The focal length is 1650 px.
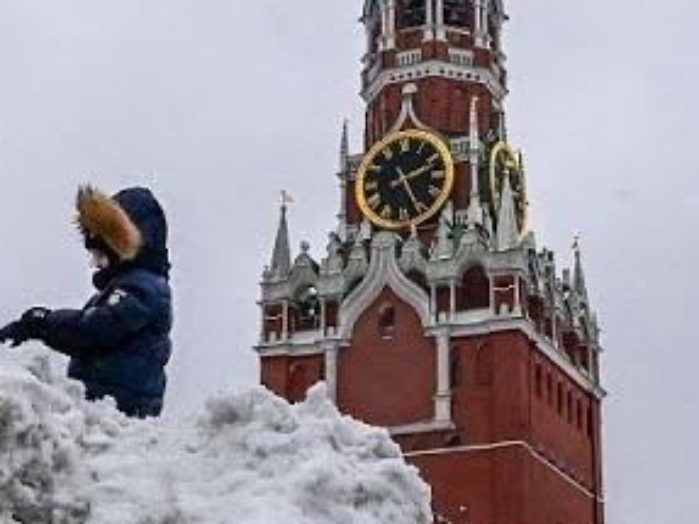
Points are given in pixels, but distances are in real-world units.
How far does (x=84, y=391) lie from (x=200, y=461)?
1303mm

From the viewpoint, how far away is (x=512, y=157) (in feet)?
153

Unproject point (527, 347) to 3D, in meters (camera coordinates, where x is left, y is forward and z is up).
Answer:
(-4.45, 42.32, -2.15)

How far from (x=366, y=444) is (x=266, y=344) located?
34058 millimetres

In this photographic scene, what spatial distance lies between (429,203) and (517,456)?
7859mm

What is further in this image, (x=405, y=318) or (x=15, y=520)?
(x=405, y=318)

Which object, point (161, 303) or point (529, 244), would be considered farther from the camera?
point (529, 244)

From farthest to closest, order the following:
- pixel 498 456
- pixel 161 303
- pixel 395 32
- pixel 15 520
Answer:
pixel 395 32 > pixel 498 456 > pixel 161 303 > pixel 15 520

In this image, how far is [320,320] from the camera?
43.9 meters

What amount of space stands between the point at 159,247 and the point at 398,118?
3482 cm

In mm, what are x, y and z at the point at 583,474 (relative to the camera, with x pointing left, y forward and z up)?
(-6249, 45244, -5700)

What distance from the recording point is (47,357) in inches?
434

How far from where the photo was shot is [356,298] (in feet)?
142

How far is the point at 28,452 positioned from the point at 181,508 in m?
0.93

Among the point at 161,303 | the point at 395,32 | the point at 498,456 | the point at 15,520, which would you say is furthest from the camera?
the point at 395,32

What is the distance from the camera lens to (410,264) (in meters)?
43.3

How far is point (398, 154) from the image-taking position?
4559 cm

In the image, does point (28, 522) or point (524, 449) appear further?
point (524, 449)

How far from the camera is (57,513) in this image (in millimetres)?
9195

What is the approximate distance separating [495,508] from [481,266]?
21.1ft

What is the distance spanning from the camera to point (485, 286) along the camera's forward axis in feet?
141

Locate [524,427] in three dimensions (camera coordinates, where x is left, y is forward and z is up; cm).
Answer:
(-425, 4095, -404)

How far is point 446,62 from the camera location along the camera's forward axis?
47.3 m
